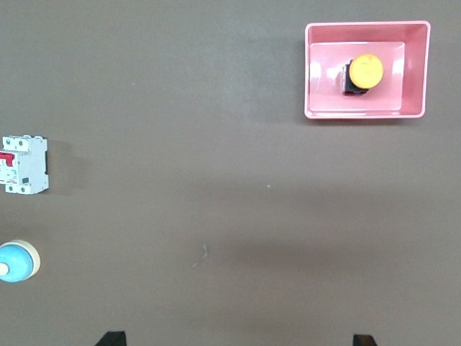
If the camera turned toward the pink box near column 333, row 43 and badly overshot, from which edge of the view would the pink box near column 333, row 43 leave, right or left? left
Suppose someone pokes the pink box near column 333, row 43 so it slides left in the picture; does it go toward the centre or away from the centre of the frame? toward the centre
